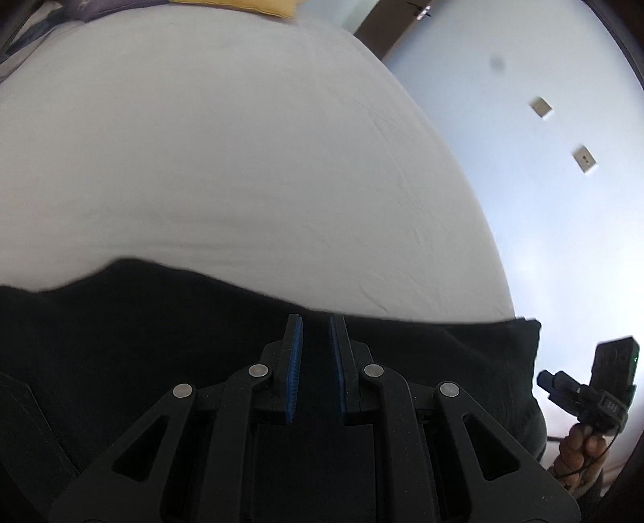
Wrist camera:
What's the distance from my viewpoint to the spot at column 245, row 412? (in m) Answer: About 0.062 m
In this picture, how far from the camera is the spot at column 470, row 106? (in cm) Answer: About 118.1 cm
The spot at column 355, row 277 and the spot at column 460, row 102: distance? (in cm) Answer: About 178.2 cm
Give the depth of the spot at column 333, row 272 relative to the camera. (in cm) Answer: About 21.1 cm
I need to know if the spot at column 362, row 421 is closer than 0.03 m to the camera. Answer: No
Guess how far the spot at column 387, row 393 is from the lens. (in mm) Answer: About 70 mm
